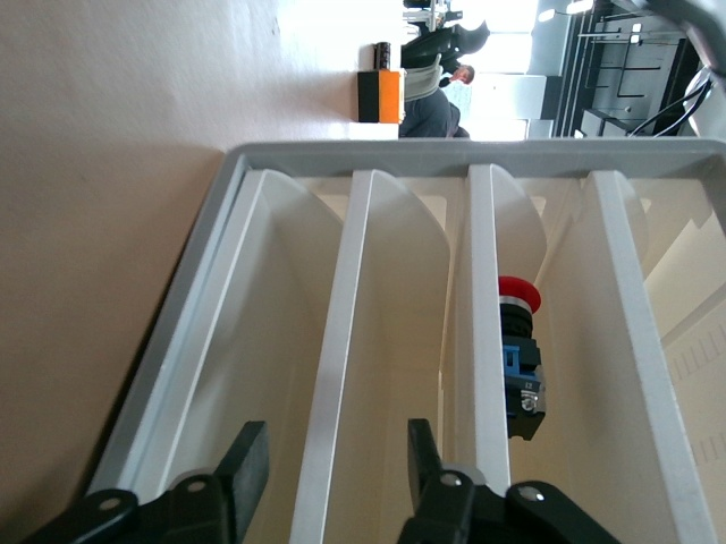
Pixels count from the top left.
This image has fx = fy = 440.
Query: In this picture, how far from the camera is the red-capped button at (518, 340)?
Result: about 212 mm
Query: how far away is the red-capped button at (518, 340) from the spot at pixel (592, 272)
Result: about 57 mm
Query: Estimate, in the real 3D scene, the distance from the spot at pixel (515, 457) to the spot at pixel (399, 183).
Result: about 169 mm
